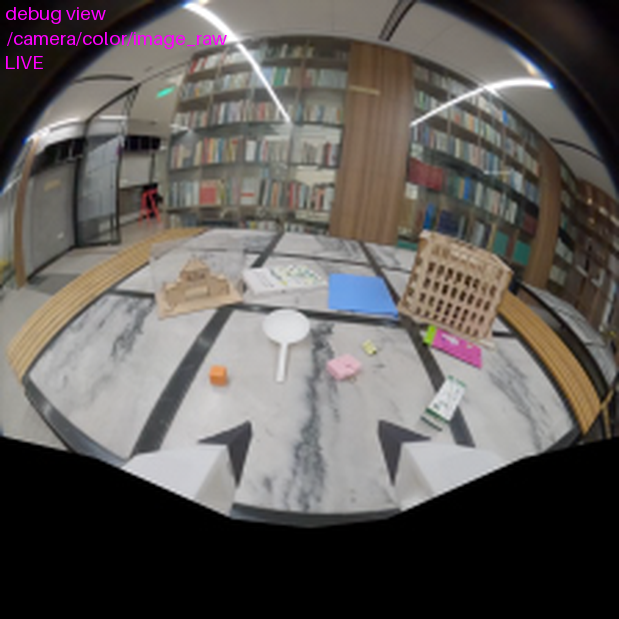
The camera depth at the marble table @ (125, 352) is 0.5 metres.
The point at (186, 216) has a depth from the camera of 2.4 metres.
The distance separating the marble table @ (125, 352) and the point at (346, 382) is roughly 0.5 metres.
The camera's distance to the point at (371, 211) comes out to 2.2 metres.
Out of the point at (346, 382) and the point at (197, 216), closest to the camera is the point at (346, 382).
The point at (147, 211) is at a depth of 4.3 metres.
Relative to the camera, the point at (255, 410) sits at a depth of 0.4 metres.
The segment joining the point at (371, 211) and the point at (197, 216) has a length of 1.9 metres.
